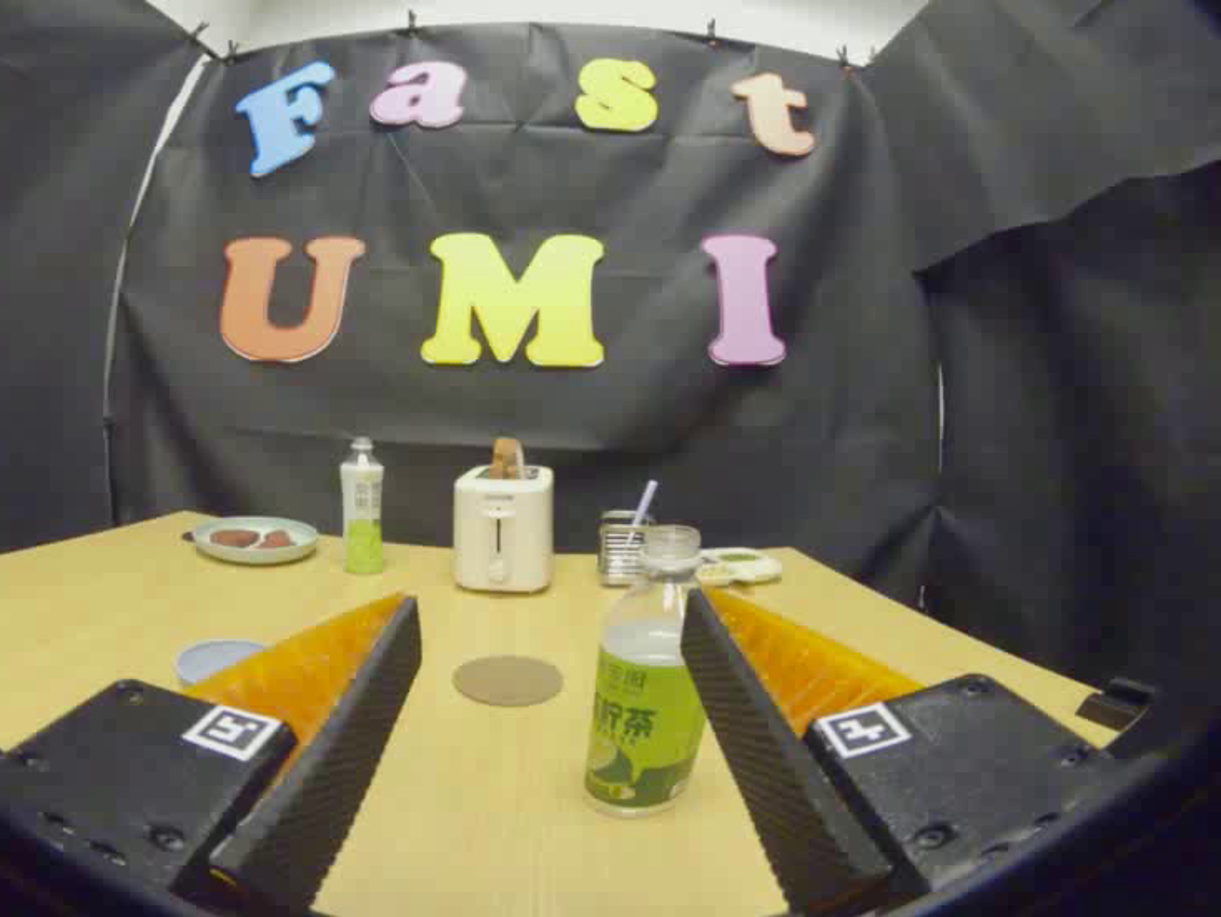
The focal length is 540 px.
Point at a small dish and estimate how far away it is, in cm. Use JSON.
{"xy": [741, 565], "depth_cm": 69.3}
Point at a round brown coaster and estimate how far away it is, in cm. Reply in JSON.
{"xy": [508, 679], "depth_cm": 38.9}
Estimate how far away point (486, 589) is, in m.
0.634
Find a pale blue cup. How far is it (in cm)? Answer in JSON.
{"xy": [217, 656], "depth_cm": 24.0}
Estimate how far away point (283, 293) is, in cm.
99.6
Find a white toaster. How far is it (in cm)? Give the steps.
Pixel: (503, 533)
Opposite edges: (453, 528), (553, 528)
Size in pixels = 553 - 453 = 100 px
True size ≈ 12.7 cm
Distance from the camera = focal length * true size / size in pixels = 540 * 12.7 / 100 = 68.6 cm
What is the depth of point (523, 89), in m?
1.040
